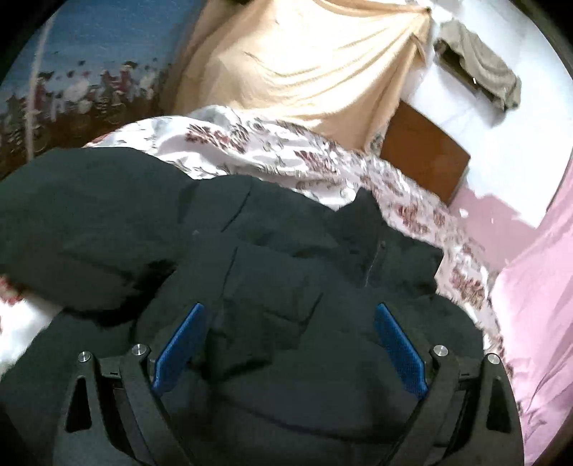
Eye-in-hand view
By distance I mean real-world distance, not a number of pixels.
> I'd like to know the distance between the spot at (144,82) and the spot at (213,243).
93.8 centimeters.
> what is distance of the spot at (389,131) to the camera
124.6 centimeters.
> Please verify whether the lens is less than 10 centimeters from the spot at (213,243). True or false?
False.
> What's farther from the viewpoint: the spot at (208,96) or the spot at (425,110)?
The spot at (425,110).
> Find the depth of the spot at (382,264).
32.2 centimeters.
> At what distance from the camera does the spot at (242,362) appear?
14.1 centimeters.
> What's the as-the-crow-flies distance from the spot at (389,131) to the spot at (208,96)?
114.2 centimeters.
